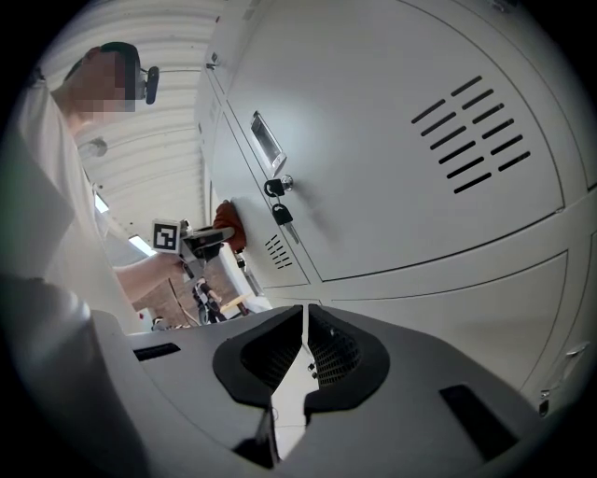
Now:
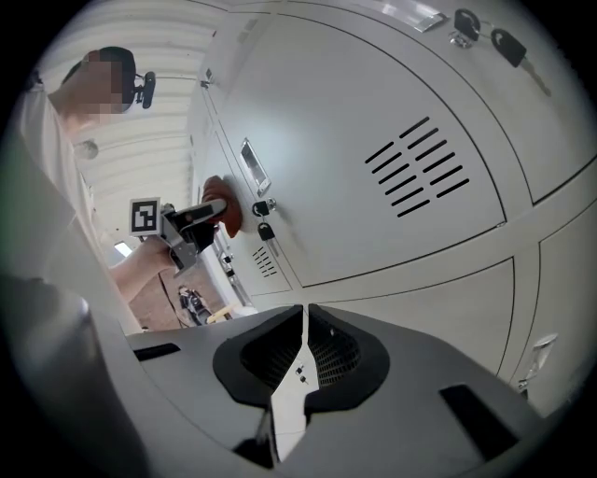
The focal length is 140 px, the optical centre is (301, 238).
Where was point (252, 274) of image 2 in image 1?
[264, 264]
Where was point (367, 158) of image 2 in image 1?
[414, 117]
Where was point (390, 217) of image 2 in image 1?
[442, 194]
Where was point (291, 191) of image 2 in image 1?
[312, 165]
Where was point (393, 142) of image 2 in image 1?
[444, 100]
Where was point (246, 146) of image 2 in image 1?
[257, 119]
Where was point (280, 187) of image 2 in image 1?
[298, 162]
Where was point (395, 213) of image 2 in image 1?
[451, 188]
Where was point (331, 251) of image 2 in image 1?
[363, 238]
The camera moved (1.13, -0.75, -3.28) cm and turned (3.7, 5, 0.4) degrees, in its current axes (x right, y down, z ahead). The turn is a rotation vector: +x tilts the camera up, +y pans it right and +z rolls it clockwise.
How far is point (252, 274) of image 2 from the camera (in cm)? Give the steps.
In image 1: (264, 264)
Lens distortion: small
Corrected for the turn = (264, 264) rotated by (-3.7, -5, -0.4) degrees = (250, 275)
Parallax in x = 250 - 252 = -2 px, too small to triangulate
Depth ≈ 34.3 cm
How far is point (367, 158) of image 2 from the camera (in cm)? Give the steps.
In image 1: (414, 117)
Lens distortion: too large to triangulate
Depth ≈ 10.4 cm
